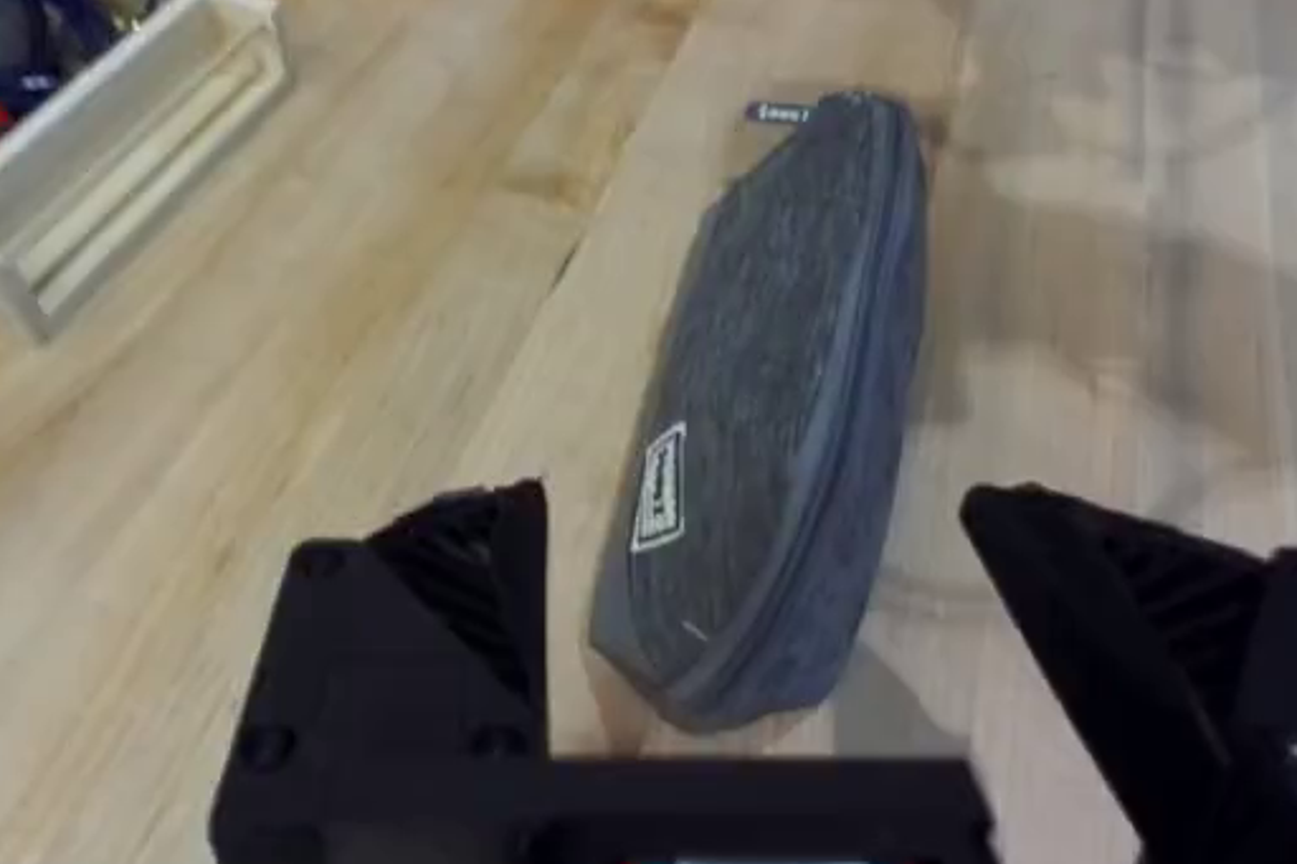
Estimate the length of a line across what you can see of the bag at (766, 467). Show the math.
Physical size ≈ 21.3 cm
Edges: (694, 728), (871, 93)
Size in pixels = √((871 - 694)² + (728 - 93)²) = 659 px
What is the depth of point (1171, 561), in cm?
13.8
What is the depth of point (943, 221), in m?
0.403
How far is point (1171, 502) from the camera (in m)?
0.325
